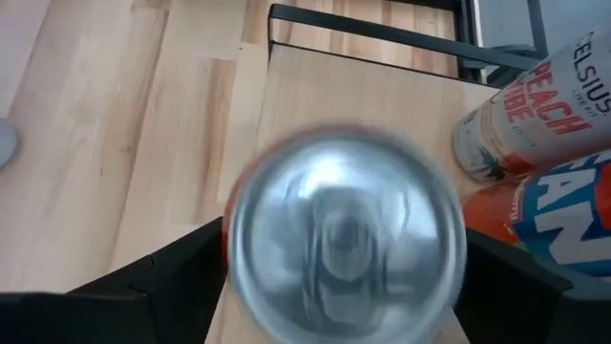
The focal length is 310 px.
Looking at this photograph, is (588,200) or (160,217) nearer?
(588,200)

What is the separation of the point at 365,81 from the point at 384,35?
3.6 centimetres

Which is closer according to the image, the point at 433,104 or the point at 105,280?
the point at 105,280

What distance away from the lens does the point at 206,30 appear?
38.6 centimetres

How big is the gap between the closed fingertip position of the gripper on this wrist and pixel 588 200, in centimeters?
9.4

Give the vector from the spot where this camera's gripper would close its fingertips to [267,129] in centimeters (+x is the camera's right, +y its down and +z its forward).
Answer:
(-3.5, -4.9, 10.0)

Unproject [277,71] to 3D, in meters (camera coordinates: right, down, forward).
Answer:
(-0.019, -0.073, 0.221)

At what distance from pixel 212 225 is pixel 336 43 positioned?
14.40 inches

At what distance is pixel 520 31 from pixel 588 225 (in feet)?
1.416

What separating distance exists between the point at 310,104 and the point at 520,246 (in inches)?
5.77

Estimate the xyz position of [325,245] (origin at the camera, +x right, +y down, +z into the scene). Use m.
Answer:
(0.005, 0.017, 0.075)

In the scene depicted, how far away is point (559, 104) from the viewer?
0.459 feet

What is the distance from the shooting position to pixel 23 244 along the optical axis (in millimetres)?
301

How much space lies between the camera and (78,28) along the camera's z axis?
366mm

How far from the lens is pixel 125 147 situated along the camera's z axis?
337mm

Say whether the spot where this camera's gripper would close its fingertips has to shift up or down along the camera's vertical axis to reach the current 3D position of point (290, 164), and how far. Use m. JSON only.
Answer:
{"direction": "up", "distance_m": 0.021}

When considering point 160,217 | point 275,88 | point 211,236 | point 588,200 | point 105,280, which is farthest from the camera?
point 160,217

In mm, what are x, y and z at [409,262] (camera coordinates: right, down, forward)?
(26, 22, 76)

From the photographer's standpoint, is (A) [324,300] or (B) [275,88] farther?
(B) [275,88]

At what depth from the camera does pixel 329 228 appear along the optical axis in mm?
76

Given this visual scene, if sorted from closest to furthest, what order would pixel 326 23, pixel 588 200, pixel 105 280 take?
pixel 105 280, pixel 588 200, pixel 326 23

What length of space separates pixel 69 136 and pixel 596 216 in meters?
0.425

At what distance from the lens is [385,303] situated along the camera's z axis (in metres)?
0.074

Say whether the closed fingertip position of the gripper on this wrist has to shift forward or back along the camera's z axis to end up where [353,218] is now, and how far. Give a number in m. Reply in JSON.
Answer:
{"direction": "back", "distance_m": 0.032}

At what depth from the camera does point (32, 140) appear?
0.327m

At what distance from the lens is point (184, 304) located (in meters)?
0.074

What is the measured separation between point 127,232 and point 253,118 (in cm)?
18.1
